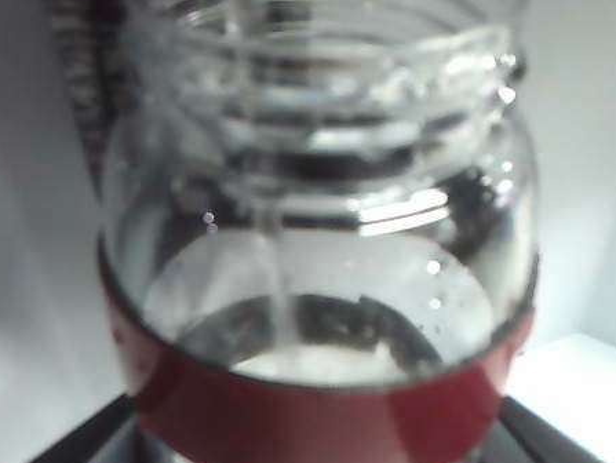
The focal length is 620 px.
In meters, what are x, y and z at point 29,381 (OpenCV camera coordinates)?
(-0.059, 0.032, 0.132)

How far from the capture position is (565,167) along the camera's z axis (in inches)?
7.65

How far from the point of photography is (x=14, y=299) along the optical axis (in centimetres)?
11.9

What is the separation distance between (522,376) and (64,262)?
0.20 metres

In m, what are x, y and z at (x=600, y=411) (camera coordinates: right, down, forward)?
(0.115, 0.071, 0.246)

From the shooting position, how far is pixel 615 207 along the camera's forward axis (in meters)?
0.22

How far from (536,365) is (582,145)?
0.11 meters

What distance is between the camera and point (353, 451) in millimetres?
75

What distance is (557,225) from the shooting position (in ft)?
0.70

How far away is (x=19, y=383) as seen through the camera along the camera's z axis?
130 mm

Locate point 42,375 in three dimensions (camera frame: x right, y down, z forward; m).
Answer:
(-0.057, 0.031, 0.134)

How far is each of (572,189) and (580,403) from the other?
0.10 metres

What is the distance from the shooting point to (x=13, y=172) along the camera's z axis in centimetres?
10.6

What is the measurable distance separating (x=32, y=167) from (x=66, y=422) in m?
0.07

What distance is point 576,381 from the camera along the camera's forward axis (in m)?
0.26

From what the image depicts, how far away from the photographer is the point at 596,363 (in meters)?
0.26
